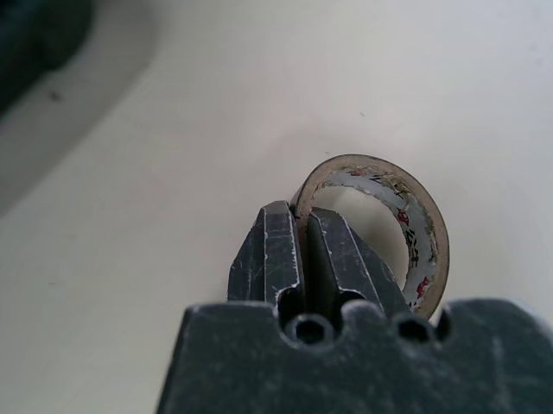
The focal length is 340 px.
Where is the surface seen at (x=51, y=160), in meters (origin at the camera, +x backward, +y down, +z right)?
(-0.111, -0.014, -0.072)

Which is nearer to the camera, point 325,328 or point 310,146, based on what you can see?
point 325,328

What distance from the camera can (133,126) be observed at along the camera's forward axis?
118mm

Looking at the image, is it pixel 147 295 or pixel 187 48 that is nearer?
pixel 147 295

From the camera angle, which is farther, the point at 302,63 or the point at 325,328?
the point at 302,63

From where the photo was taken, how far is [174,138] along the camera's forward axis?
0.391 feet

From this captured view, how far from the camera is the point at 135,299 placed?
0.104 metres

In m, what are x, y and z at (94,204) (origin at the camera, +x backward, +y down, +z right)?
(-0.110, 0.000, -0.057)

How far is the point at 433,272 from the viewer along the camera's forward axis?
10.4cm

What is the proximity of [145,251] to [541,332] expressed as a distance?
99mm

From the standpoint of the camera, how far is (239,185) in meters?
0.116

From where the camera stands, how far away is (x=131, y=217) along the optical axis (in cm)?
11.1

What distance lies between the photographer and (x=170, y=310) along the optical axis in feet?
0.341

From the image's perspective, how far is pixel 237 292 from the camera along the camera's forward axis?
67mm

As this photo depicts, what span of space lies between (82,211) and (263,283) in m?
0.075

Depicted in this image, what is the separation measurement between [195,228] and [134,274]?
2.3cm

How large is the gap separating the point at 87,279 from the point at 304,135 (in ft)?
0.277

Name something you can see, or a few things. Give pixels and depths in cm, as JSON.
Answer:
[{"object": "tape", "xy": [407, 216], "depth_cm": 11.9}]
